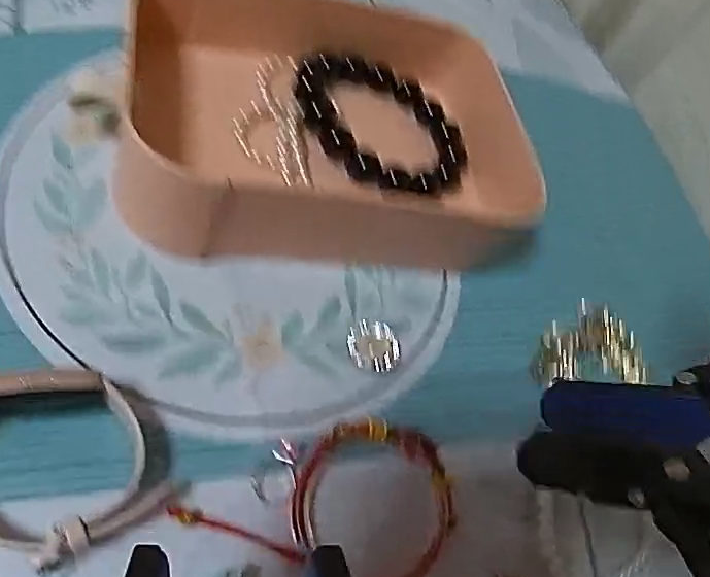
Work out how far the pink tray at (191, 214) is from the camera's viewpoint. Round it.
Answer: 21 centimetres
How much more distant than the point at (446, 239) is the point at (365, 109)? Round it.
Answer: 6 centimetres
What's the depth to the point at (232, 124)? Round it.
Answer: 28 centimetres
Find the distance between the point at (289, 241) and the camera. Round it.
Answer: 24 centimetres
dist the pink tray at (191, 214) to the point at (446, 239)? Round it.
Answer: 10 centimetres
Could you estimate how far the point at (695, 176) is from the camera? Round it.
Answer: 42 centimetres
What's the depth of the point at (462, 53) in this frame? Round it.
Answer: 32 centimetres
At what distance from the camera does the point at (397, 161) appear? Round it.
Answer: 30 centimetres
